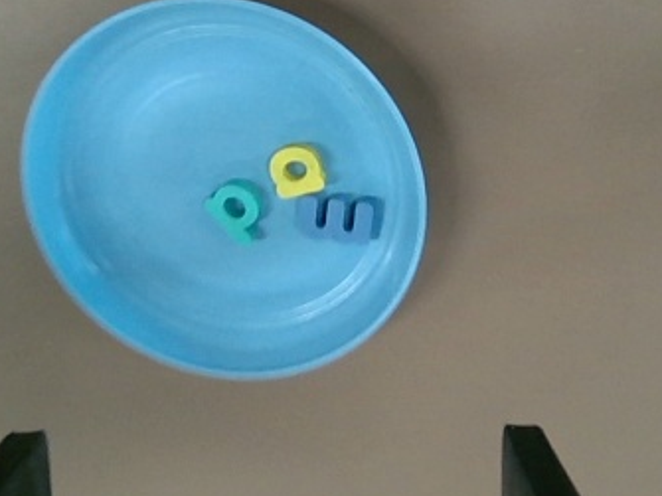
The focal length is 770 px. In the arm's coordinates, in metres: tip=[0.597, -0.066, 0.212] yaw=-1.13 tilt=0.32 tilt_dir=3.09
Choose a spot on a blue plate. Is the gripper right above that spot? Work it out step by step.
Blue plate: pixel (170, 103)
Where the gripper would land: (374, 125)
Gap right in the image ~ -0.100 m
Gap up in the image ~ 0.006 m
Image right, in the arm's axes = (cos(yaw), sin(yaw)) = (cos(-1.13), sin(-1.13)) = (0.427, -0.904)
Image up, in the arm's axes = (-sin(yaw), cos(yaw)) = (0.904, 0.427)
Move = gap right * image right + gap up * image up = -0.100 * (0.427, -0.904) + 0.006 * (0.904, 0.427) = (-0.037, 0.093) m
Target = tip + move = (0.597, -0.066) + (-0.037, 0.093) = (0.560, 0.027) m
Distance to move = sqrt((-0.037)**2 + 0.093**2) = 0.100 m
Lined up (within 0.02 m)? 0.100 >= 0.02, so no
